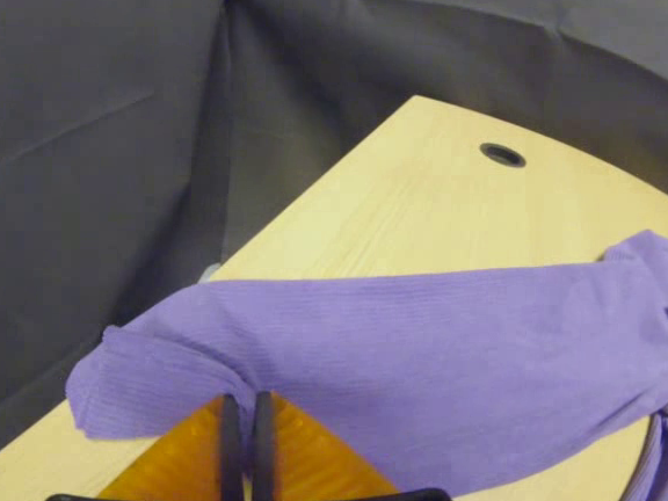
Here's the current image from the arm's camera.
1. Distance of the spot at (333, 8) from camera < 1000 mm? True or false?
true
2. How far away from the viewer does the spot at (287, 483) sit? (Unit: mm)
84
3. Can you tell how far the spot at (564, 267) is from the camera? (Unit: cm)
25.3
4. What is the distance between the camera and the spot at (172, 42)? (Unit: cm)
55.5
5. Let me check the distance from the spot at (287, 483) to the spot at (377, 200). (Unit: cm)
26.1
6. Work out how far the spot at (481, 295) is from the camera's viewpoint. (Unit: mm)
225
